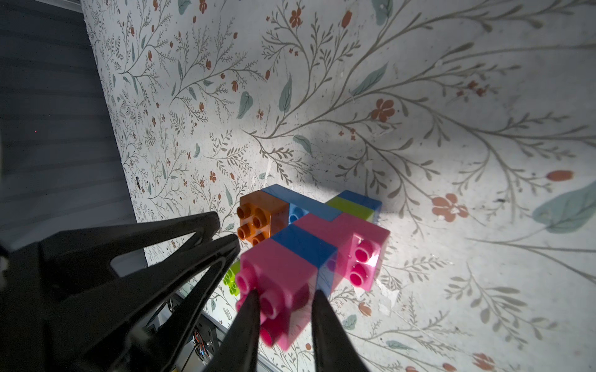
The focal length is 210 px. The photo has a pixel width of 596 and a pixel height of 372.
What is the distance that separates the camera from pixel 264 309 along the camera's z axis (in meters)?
0.09

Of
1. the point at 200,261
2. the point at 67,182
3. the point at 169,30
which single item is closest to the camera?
the point at 200,261

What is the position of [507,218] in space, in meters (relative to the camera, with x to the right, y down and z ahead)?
(0.128, 0.020, 0.122)

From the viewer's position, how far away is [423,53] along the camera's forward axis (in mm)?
130

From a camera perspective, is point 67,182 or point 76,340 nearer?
point 76,340

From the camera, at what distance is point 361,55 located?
0.499ft

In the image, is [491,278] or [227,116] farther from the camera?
[227,116]

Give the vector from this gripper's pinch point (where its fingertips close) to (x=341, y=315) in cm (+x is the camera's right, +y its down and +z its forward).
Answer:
(5.3, 7.7, 11.8)

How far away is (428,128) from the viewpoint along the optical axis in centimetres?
13.7

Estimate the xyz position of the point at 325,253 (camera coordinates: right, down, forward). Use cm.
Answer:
(1.8, 3.3, 10.3)

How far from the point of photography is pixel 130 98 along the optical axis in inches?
17.50

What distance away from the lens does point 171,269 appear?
0.10m

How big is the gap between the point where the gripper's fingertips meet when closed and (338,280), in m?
0.04

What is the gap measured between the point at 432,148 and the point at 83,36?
0.83 m

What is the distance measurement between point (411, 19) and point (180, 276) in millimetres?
190

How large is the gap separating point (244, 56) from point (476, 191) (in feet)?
0.75

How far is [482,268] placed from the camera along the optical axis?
0.441ft

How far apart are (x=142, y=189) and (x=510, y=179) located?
634 millimetres

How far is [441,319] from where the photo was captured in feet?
0.51

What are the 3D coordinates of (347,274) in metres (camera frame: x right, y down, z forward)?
(0.036, 0.053, 0.128)

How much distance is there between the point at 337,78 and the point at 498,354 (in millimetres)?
212

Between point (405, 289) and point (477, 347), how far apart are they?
0.05 metres

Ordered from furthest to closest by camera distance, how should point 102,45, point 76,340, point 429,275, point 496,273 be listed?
point 102,45
point 429,275
point 496,273
point 76,340

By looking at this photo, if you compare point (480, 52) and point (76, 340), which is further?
point (480, 52)

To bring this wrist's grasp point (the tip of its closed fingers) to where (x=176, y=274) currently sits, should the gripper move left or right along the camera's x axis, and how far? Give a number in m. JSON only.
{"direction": "left", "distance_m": 0.052}

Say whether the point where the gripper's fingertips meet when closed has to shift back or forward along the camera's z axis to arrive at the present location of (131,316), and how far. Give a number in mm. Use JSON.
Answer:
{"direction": "back", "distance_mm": 18}

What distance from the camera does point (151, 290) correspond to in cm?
8.6
